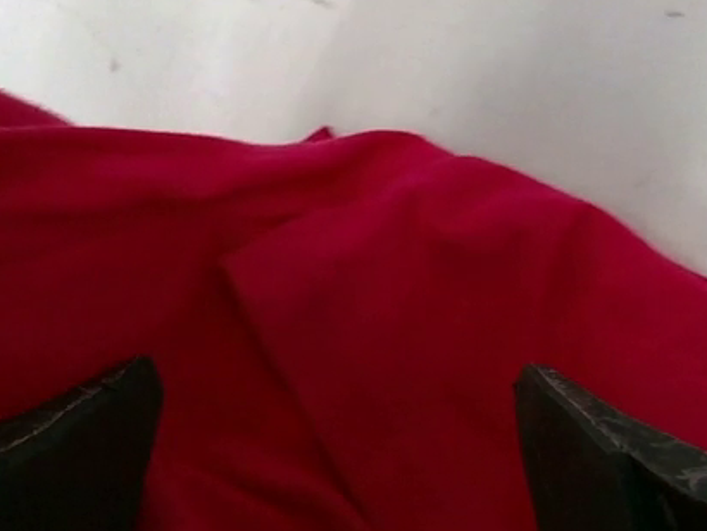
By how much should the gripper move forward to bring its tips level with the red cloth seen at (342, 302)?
4.4 cm
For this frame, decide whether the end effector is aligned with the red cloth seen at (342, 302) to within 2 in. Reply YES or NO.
YES
